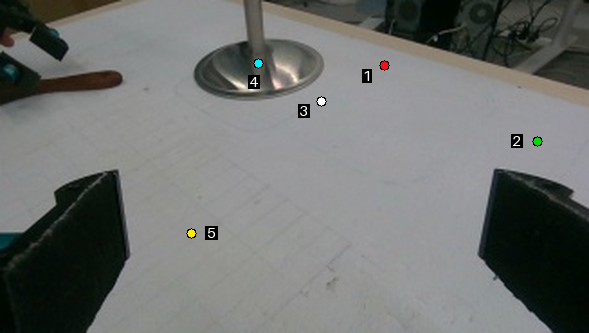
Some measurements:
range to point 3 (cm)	38.6
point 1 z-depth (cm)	43.9
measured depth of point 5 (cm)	26.0
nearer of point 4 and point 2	point 2
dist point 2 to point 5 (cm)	27.8
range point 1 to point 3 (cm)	10.1
